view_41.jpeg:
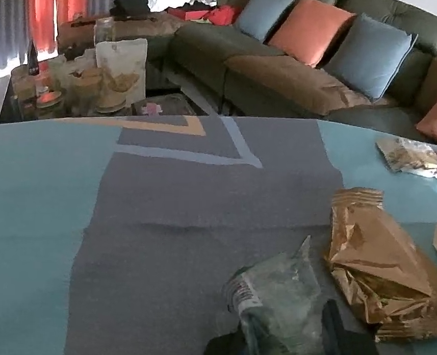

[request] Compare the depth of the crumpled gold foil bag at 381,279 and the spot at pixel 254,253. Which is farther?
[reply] The spot at pixel 254,253
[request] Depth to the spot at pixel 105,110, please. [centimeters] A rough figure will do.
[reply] 79 cm
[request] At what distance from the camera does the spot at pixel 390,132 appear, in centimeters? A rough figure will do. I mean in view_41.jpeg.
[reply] 99 cm
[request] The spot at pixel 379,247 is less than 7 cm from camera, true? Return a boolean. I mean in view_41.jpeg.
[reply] False
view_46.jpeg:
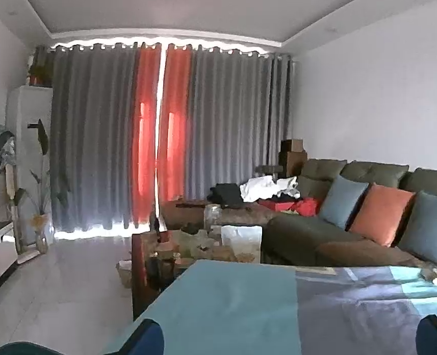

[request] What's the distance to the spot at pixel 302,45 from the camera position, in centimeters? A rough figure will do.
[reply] 370 cm
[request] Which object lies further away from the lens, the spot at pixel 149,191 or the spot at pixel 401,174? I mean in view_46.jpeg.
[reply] The spot at pixel 149,191
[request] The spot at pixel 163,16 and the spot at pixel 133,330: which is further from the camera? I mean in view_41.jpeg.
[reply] The spot at pixel 163,16
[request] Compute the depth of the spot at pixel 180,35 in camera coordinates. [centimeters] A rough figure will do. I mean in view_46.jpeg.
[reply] 362 cm
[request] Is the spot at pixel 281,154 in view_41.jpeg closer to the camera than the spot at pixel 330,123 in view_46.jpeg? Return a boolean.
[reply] True
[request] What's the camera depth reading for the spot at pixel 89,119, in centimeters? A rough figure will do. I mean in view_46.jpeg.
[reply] 357 cm
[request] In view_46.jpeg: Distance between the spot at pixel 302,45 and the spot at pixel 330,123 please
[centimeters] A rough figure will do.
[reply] 119 cm
